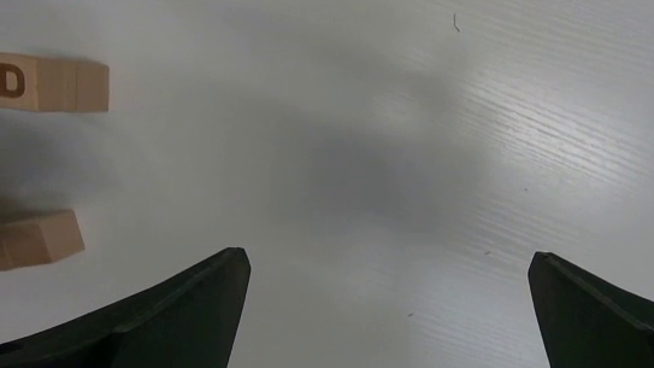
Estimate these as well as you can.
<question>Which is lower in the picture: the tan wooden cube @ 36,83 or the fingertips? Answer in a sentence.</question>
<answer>In the picture, the fingertips appear lower than the tan wooden cube @ 36,83.</answer>
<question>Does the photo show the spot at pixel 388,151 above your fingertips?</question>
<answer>Yes.</answer>
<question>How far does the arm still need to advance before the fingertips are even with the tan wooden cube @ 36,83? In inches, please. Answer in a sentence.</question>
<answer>The fingertips would draw even with the tan wooden cube @ 36,83 after a forward move of 5.2 in.</answer>
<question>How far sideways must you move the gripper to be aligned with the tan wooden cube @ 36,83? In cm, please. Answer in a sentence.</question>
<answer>The TCP must translate sideways to align with the tan wooden cube @ 36,83, by 19.0 cm to the left.</answer>
